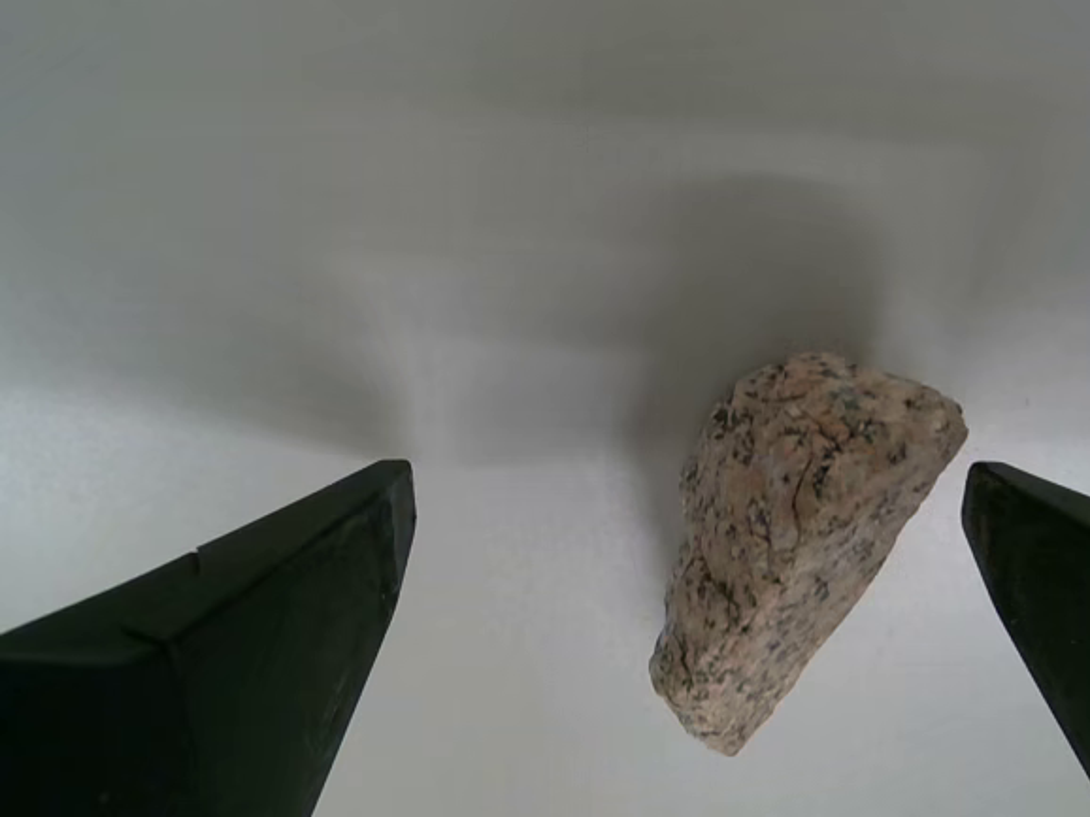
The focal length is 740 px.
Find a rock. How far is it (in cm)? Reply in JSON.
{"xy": [815, 463], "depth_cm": 8.0}
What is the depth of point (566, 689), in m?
0.134
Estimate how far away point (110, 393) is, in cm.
11.3
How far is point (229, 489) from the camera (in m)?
0.119
